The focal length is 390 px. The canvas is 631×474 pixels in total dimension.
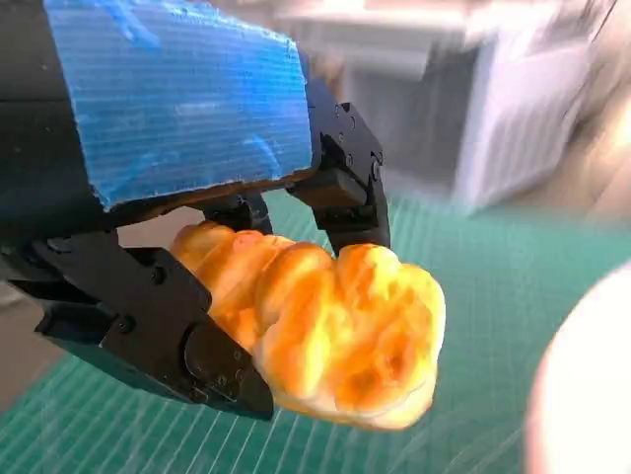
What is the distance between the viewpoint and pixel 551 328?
25.1 centimetres

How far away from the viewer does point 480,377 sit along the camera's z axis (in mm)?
222

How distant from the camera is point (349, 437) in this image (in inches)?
7.64

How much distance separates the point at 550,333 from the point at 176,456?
0.23 m

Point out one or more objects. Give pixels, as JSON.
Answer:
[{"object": "lumpy golden bread", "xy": [330, 331]}]

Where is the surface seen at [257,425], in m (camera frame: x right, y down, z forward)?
(-0.029, 0.096, 0.200)

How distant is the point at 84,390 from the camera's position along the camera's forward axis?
0.22 m

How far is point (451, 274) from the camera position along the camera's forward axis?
0.30 metres

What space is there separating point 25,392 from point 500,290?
1.022 ft

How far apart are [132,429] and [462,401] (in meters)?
0.18

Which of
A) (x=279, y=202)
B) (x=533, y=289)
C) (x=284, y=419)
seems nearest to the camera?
(x=284, y=419)

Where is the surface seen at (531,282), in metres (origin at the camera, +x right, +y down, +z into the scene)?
(0.163, 0.032, 0.288)

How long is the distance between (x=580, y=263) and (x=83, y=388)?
0.36 meters

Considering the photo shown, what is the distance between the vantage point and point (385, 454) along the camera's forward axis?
0.19m

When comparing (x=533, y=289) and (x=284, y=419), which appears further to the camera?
(x=533, y=289)

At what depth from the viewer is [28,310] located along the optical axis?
27.1cm

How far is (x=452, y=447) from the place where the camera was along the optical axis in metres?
0.19
